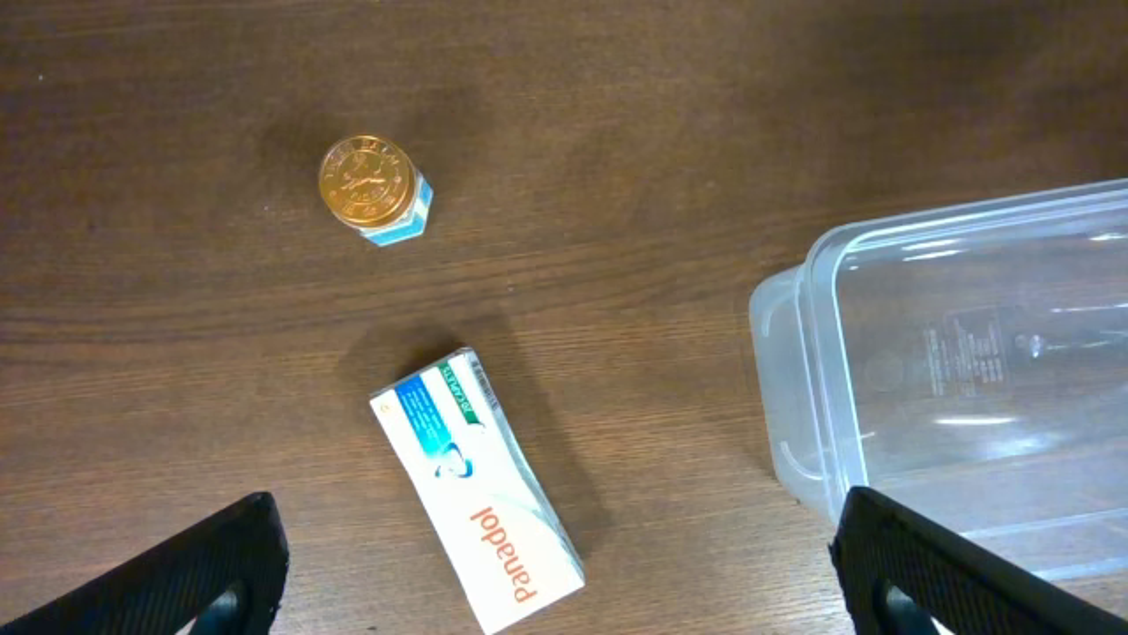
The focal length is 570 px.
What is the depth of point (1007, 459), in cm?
29.6
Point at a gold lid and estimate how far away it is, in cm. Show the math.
Pixel: (365, 177)
Edges: (319, 182), (415, 182)
Size in the image = 415 - 319 = 96 px
True size ≈ 3.9 cm
Depth = focal length * true size / size in the image = 570 * 3.9 / 96 = 23.2 cm
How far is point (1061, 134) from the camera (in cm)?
30.6
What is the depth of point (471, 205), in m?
0.294
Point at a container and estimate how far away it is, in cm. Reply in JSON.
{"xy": [942, 327], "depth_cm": 29.8}
